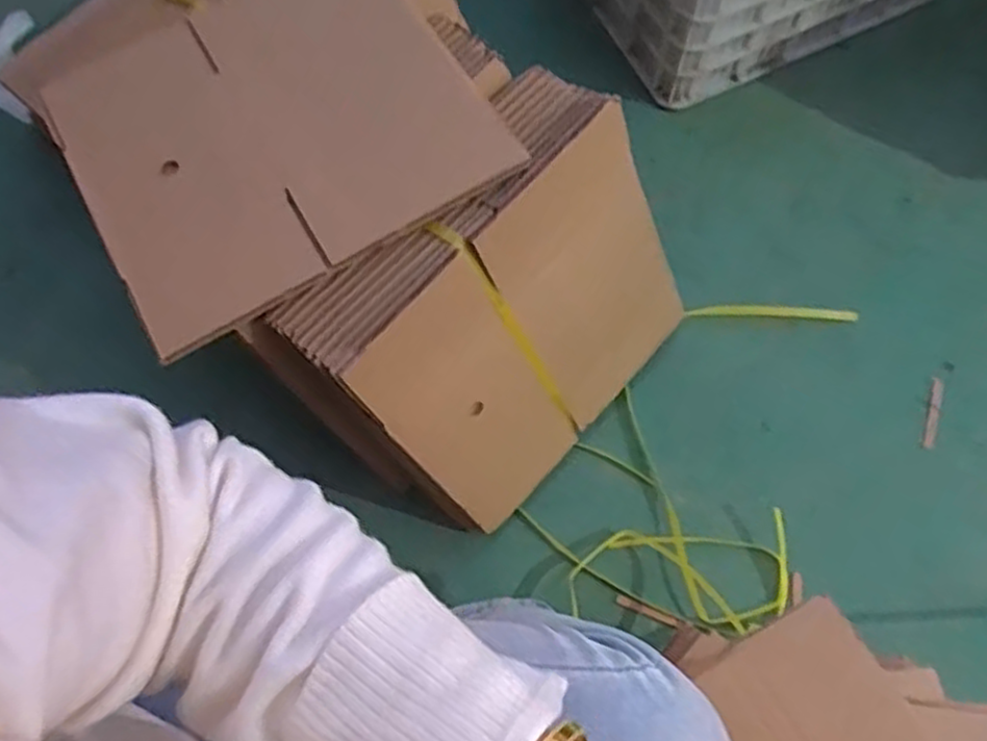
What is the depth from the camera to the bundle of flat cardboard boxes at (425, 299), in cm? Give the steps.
Edge pixels: (621, 103), (314, 413)
Actual size across the line of sight ≈ 43.9 cm
Apparent size = √((621 − 314)² + (413 − 103)²) = 436 px
Focal length ≈ 760 px
Distance from the camera = focal length × actual size ÷ apparent size = 760 × 43.9 ÷ 436 = 76.5 cm
